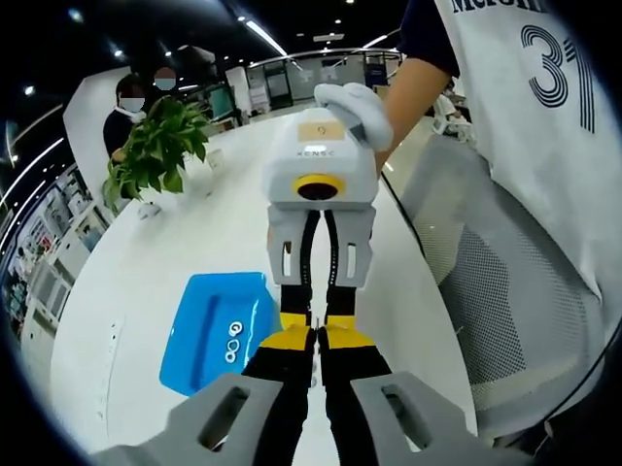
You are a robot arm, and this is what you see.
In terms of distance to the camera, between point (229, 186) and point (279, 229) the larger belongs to point (229, 186).
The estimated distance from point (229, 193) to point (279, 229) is 0.449 metres.
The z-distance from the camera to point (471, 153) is 0.226 metres.
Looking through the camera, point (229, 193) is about 0.543 metres away.
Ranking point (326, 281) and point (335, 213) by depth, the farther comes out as point (326, 281).
